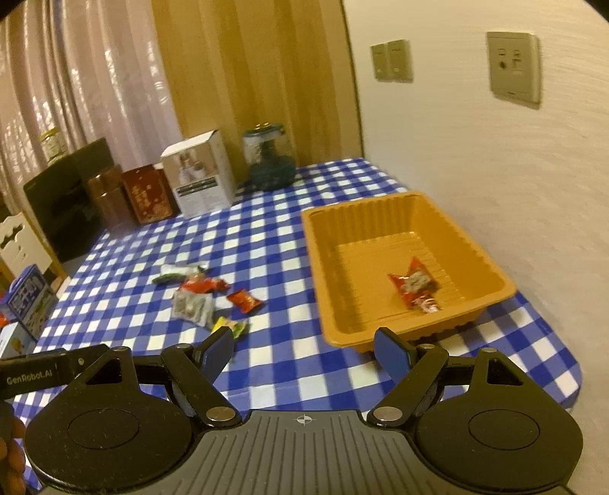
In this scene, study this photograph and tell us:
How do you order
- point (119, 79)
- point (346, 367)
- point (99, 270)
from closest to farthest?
1. point (346, 367)
2. point (99, 270)
3. point (119, 79)

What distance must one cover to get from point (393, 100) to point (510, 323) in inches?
19.79

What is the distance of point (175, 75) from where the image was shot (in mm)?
582

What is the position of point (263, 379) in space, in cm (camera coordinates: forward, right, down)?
(29.9, -4.3, 12.9)

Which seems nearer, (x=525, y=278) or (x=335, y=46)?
(x=525, y=278)

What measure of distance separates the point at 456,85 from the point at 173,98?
0.673 meters

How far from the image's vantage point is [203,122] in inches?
26.61

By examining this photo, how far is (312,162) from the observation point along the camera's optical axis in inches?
31.87

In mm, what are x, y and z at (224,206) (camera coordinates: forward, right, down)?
(683, -193, -140)

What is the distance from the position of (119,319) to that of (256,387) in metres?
0.304

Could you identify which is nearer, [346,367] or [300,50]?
[346,367]

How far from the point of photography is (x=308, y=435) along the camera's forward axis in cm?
5.1

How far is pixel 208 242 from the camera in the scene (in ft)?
1.872

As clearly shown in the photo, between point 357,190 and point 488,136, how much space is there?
355 mm

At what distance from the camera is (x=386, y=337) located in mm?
114

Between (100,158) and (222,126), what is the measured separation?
59.6cm

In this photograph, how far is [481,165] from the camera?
339 mm

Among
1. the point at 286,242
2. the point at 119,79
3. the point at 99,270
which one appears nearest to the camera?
the point at 286,242

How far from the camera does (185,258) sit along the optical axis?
54.3cm

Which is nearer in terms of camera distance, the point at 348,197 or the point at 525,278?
the point at 525,278

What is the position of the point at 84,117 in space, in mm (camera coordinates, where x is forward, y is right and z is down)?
(1153, -1291, -863)

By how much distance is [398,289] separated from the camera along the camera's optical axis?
13.73 inches

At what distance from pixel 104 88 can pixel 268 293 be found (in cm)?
166.3
